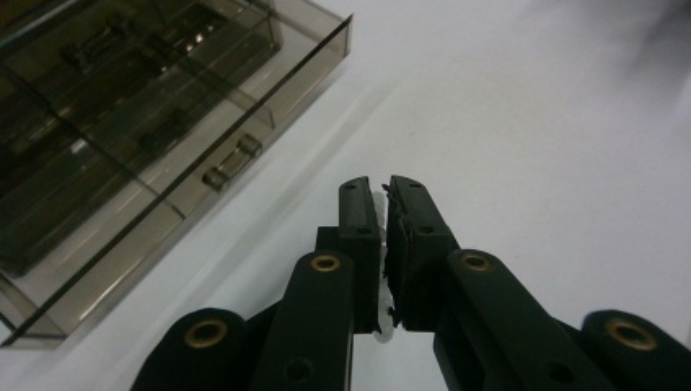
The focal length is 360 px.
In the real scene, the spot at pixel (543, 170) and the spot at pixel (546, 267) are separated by 7 cm, point to point.
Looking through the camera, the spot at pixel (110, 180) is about 22 cm away.
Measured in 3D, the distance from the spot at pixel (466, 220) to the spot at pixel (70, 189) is 23 cm.
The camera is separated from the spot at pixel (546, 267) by 21 cm.
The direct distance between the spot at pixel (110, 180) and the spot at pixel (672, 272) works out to 34 cm.
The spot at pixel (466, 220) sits 22 cm from the camera.
